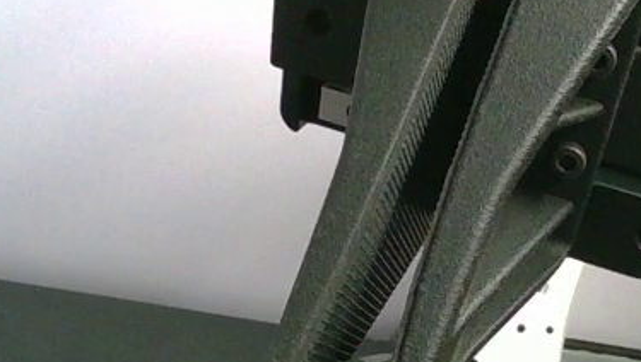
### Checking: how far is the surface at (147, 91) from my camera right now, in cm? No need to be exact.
roughly 74cm

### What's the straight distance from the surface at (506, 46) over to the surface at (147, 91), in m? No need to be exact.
roughly 0.65m

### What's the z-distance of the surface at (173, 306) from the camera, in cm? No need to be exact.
roughly 78cm

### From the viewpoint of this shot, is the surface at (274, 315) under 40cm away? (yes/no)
no

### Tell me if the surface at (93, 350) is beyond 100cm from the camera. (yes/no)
no

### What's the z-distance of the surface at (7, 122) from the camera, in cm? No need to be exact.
roughly 76cm

